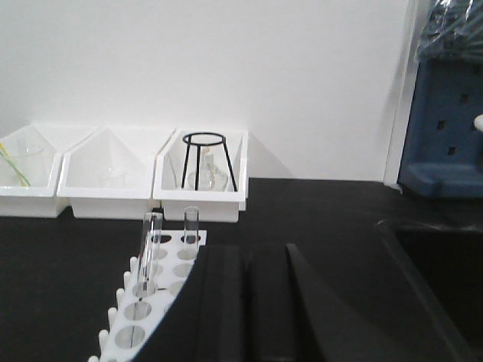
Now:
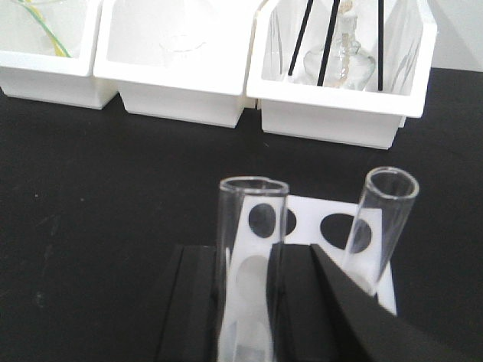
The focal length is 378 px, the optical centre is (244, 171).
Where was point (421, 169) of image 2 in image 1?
[255, 231]
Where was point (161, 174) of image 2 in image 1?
[102, 249]
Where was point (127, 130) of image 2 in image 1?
[76, 228]
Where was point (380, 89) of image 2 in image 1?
[233, 191]
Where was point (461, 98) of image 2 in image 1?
[284, 194]
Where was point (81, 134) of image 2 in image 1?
[45, 233]
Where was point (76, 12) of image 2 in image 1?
[36, 158]
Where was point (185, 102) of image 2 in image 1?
[116, 207]
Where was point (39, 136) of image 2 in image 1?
[15, 237]
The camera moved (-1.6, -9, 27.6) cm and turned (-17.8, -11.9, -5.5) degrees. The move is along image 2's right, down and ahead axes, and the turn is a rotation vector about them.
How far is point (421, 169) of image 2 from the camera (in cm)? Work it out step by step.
In image 1: (255, 231)
Lens distortion: small
Corrected for the turn = (255, 231) rotated by (17.8, 11.9, 5.5) degrees = (335, 117)
Parallax in x = 335 - 421 = -86 px
Pixels from centre = 335 - 244 = 91 px
Depth = (focal length * move right - pixels from centre * move ahead) / parallax = (378 * (-1.6) - 91 * 27.6) / (-86) = (-604.8 - 2511.6) / (-86) = -3116.4 / (-86) = 36.2 cm
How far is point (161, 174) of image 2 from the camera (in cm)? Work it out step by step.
In image 1: (102, 249)
Lens distortion: small
Corrected for the turn = (102, 249) rotated by (17.8, 11.9, 5.5) degrees = (187, 120)
Parallax in y = 120 - 174 = -54 px
Pixels from centre = 120 - 171 = -51 px
Depth = (focal length * move down - pixels from centre * move ahead) / parallax = (378 * (-9) - (-51) * 27.6) / (-54) = (-3402 - (-1407.6)) / (-54) = -1994.4 / (-54) = 36.9 cm
